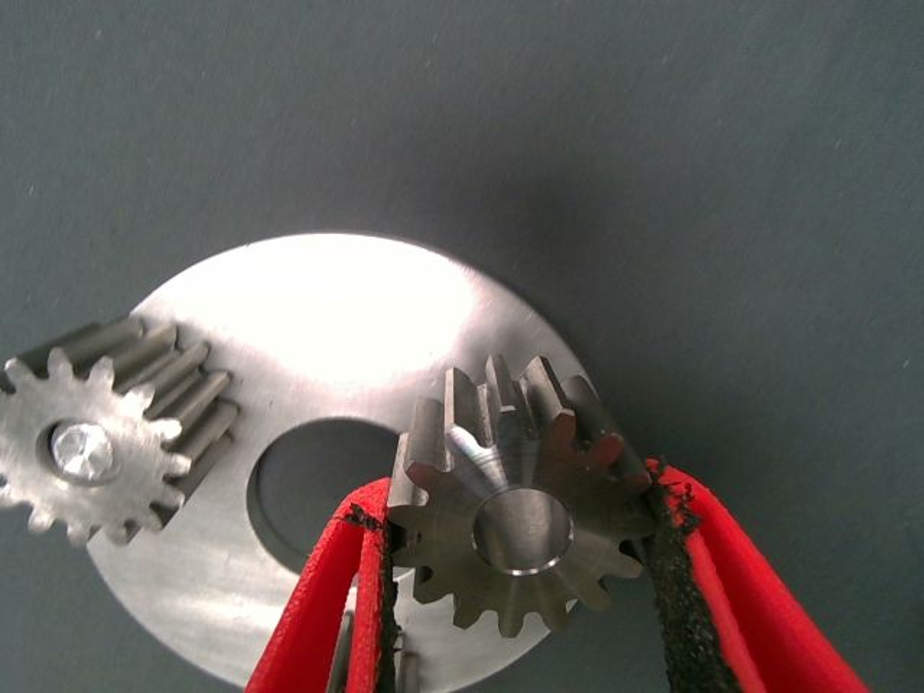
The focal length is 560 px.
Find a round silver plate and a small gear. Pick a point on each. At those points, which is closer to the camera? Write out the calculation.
Round silver plate: pixel (328, 325), depth ≈ 12.5 cm
Small gear: pixel (517, 482), depth ≈ 8.2 cm
Depths: 8.2 < 12.5
Closer: small gear
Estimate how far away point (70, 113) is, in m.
0.117
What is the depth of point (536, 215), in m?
0.127
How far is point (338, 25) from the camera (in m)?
0.115
